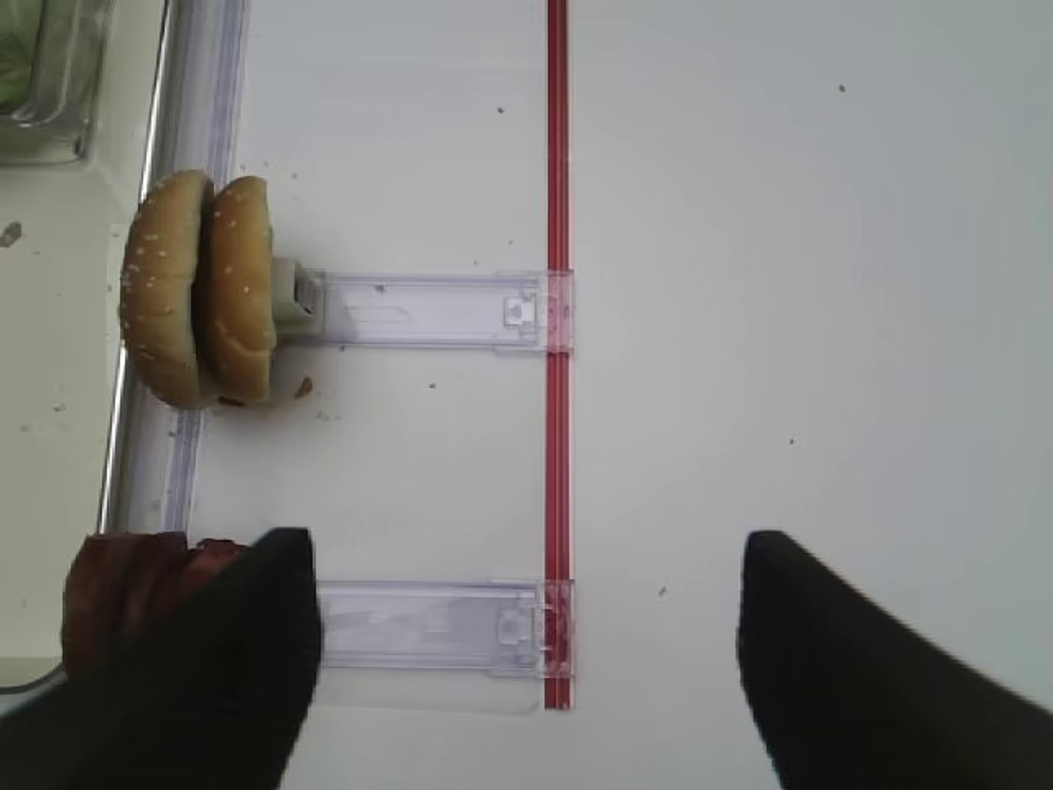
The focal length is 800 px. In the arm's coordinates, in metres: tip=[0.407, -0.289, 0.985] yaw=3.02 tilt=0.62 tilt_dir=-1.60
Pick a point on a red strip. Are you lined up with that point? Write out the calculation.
Red strip: pixel (556, 407)
Going straight down, the gripper lands at: (559, 573)
Error right in the picture ~ -0.001 m
Error up in the picture ~ 0.072 m
Picture right, in the arm's axes = (cos(yaw), sin(yaw)) = (cos(3.02), sin(3.02)) = (-0.993, 0.121)
Picture up, in the arm's axes = (-sin(yaw), cos(yaw)) = (-0.121, -0.993)
Move = error right * picture right + error up * picture up = -0.001 * (-0.993, 0.121) + 0.072 * (-0.121, -0.993) = (-0.008, -0.072) m
Goal = tip + move = (0.407, -0.289) + (-0.008, -0.072) = (0.399, -0.361) m
Distance to move = sqrt((-0.008)**2 + (-0.072)**2) = 0.072 m
Lined up (within 0.02 m)? 0.072 >= 0.02, so no
